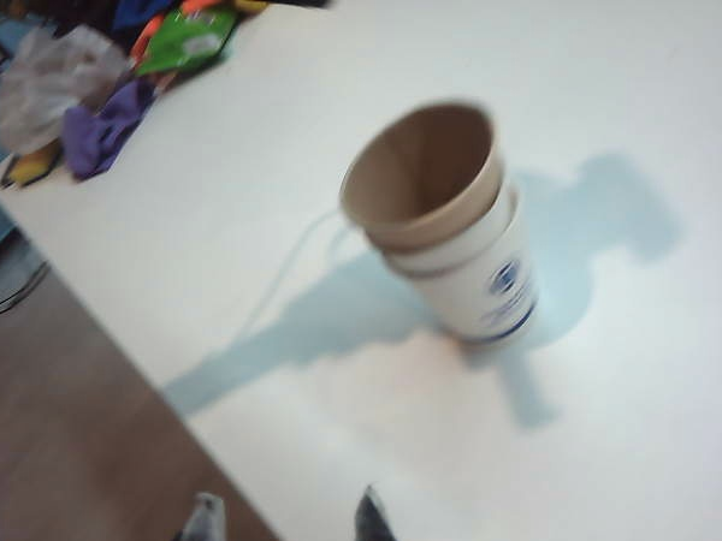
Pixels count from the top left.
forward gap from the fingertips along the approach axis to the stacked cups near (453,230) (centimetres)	15.4
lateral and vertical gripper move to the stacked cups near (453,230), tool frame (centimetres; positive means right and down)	5.3, 2.1
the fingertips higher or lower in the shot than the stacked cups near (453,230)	lower
